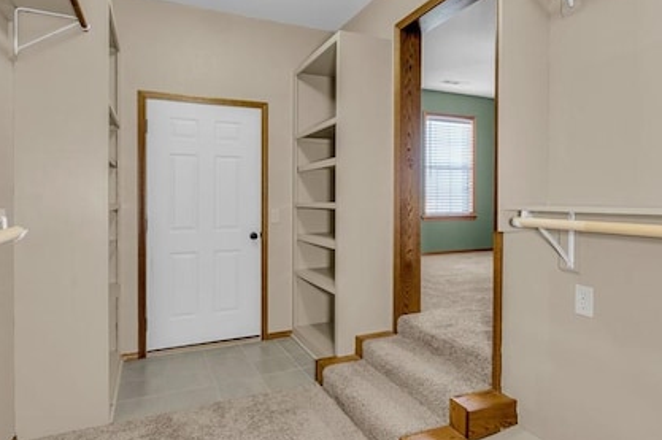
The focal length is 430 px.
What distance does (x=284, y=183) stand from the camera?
12.6 feet

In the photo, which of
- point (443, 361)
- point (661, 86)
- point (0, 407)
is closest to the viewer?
point (661, 86)

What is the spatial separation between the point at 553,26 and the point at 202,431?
2654 mm

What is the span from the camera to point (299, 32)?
382 centimetres

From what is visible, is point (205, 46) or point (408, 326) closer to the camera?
point (408, 326)

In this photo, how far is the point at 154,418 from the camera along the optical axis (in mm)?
2477

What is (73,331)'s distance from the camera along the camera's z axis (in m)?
2.31

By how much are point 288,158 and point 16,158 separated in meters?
2.07

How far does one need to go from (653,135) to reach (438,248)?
515cm

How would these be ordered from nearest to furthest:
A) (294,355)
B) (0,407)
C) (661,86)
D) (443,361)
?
(661,86)
(0,407)
(443,361)
(294,355)

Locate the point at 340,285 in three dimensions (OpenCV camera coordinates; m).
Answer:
(0.07, 0.45, 2.97)

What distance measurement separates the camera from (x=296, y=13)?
11.7 ft

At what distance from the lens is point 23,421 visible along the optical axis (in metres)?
2.26

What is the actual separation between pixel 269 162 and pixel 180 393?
1914 mm

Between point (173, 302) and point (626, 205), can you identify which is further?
point (173, 302)

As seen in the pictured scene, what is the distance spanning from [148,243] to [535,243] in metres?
2.82

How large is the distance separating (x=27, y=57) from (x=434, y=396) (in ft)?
8.76

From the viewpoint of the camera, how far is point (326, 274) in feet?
12.2

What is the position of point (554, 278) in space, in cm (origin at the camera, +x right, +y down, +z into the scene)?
(98, 25, 182)

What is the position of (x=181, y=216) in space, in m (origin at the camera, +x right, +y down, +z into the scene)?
(-1.21, -0.03, 3.53)

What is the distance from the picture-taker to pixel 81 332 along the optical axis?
2.32m

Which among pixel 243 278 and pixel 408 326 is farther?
pixel 243 278

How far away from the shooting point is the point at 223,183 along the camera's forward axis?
12.0ft
